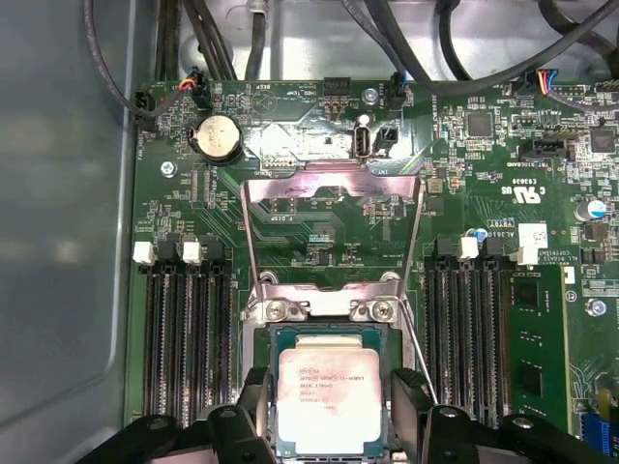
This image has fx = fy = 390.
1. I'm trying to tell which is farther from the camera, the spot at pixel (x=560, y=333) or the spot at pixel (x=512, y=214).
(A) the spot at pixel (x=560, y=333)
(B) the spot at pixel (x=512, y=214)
B
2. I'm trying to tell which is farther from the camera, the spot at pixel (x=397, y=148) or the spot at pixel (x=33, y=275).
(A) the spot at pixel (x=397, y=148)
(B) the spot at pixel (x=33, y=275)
A
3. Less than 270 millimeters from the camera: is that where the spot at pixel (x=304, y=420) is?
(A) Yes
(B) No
A
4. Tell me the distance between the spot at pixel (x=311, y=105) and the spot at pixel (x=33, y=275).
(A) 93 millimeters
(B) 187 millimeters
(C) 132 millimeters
C
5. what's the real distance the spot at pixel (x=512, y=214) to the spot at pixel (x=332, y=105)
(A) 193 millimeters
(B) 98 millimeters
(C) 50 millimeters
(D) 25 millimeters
B
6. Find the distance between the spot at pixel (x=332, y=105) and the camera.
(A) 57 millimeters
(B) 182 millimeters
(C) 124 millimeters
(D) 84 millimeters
B
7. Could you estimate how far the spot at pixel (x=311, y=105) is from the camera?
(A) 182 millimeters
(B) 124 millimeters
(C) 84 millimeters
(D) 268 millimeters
A
